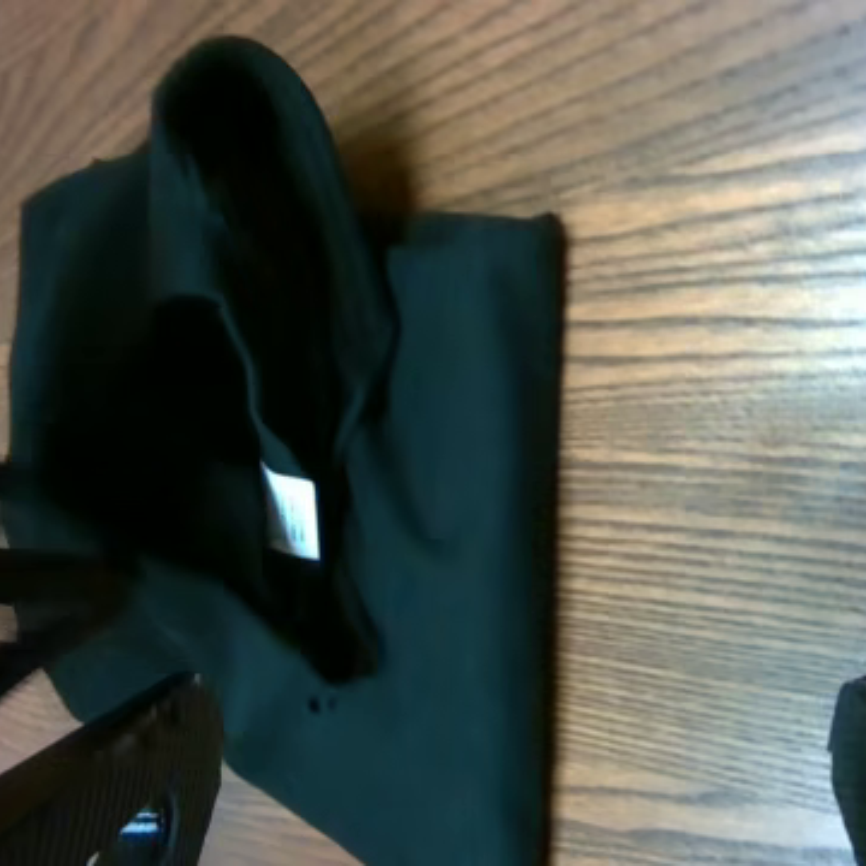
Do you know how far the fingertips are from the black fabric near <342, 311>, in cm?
15.4cm
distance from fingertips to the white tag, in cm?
15.8cm
